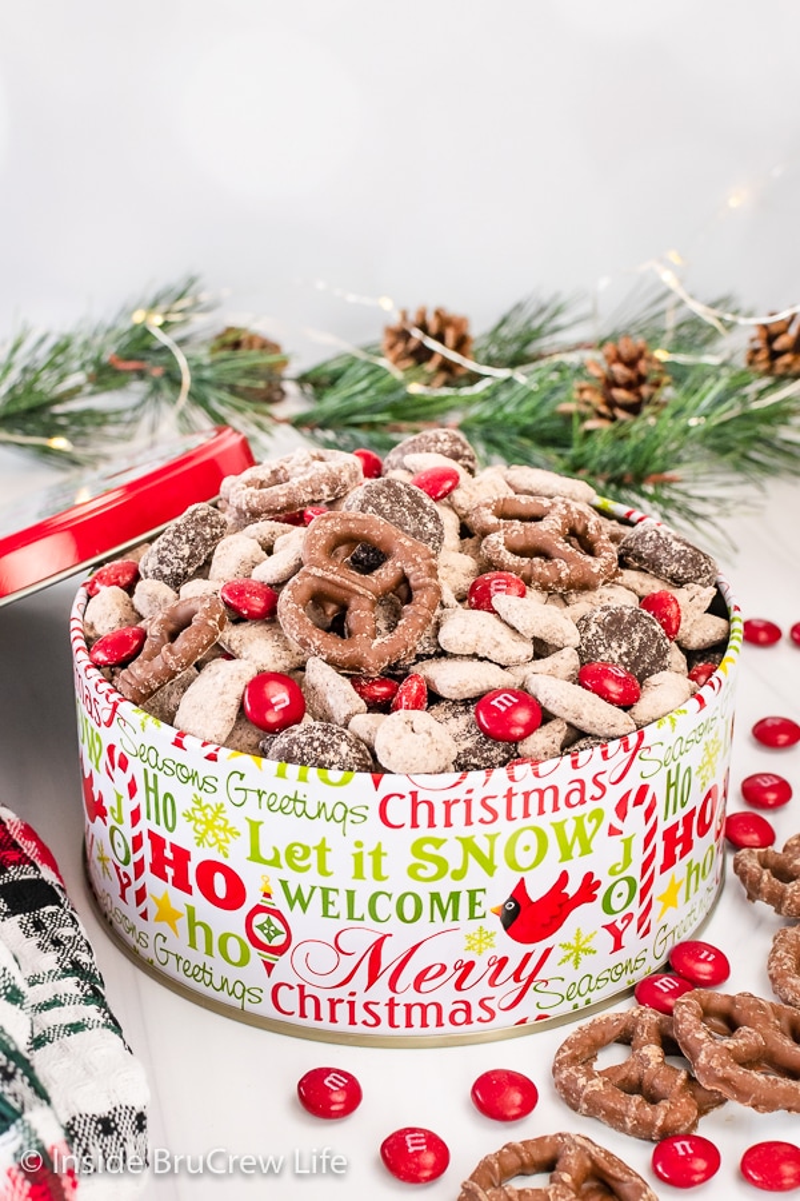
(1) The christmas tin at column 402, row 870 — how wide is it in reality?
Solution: Roughly 0.145 meters.
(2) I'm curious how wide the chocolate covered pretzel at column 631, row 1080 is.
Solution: Roughly 0.035 meters.
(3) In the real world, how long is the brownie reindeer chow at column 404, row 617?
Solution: Roughly 0.151 meters.
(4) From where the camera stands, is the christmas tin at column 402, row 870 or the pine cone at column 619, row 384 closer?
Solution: The christmas tin.
